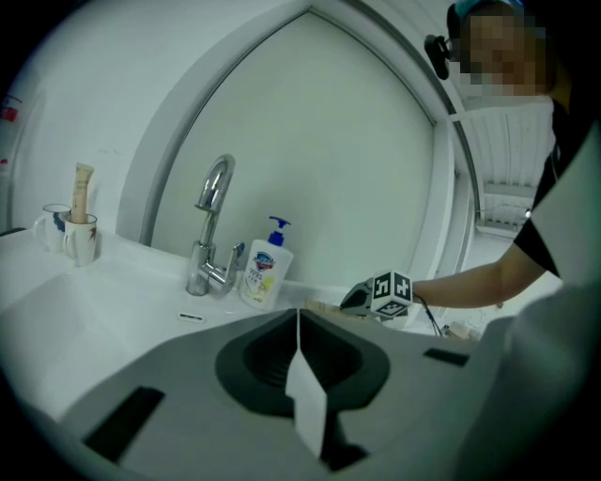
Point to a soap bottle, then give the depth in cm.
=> (264, 273), 27.2 cm
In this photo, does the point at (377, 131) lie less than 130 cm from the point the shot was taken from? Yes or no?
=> yes
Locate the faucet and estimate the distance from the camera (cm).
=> (211, 226), 23.1 cm
